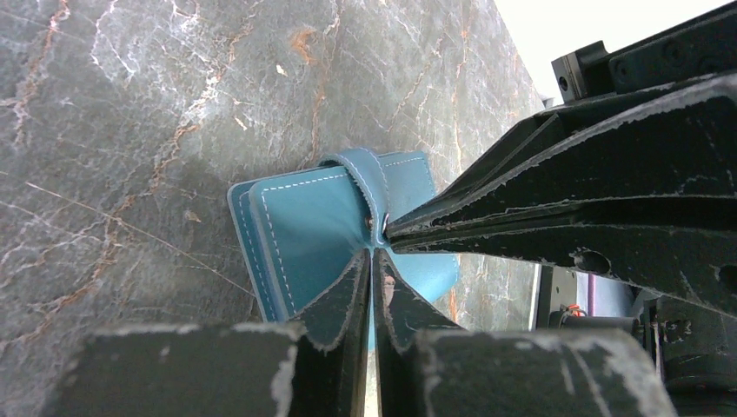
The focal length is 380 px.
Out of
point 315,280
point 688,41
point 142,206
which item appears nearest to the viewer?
point 688,41

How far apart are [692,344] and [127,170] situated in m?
0.316

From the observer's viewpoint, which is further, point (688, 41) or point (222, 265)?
point (222, 265)

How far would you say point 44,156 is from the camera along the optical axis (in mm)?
94

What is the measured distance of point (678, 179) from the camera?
77 mm

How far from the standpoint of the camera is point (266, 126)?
14.6cm

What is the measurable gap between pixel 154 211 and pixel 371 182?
3.03 inches

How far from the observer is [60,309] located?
92mm

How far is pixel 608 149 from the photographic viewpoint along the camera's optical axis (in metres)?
0.087

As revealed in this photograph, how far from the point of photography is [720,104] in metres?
0.065

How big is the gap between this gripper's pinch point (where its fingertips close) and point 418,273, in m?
0.034

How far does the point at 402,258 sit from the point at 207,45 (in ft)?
0.371

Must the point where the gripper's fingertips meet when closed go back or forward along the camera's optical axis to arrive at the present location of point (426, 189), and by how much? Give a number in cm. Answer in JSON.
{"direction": "forward", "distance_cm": 3.6}

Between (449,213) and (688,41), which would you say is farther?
(449,213)

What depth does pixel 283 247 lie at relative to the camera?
4.86 inches

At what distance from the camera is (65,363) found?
91mm

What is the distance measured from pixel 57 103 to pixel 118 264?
4.5 centimetres

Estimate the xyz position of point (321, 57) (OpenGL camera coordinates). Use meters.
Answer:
(-0.025, 0.071, -0.174)

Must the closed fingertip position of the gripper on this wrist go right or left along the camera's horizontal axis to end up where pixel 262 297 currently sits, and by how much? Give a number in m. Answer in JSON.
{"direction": "left", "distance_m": 0.036}

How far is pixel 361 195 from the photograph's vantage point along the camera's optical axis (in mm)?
152

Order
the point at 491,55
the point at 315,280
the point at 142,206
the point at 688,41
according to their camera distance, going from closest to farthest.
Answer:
the point at 688,41 < the point at 142,206 < the point at 315,280 < the point at 491,55

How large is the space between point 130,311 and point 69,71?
0.067 meters

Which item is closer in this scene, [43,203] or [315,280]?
[43,203]

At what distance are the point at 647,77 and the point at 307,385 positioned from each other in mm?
114

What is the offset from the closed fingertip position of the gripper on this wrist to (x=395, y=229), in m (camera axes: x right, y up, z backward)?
(0.011, 0.010, -0.003)

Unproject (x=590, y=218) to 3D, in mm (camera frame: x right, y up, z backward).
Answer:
(58, -2, -101)

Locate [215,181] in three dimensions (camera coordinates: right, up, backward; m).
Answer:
(-0.054, 0.010, -0.127)
